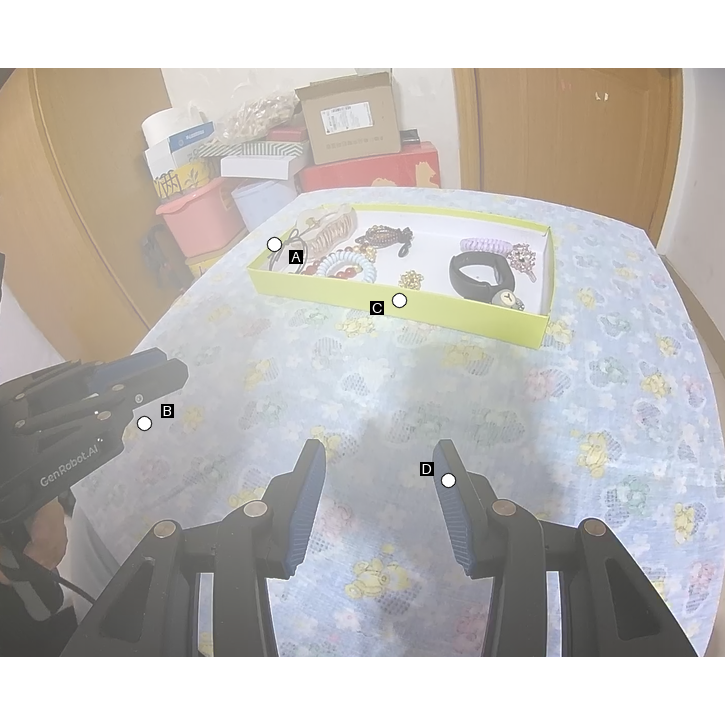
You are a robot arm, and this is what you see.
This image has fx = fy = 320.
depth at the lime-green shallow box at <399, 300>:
231 mm
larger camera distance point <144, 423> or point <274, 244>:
point <274, 244>
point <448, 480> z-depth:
95 mm
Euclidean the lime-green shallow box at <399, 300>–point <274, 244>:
175 mm
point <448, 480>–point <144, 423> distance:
263 mm
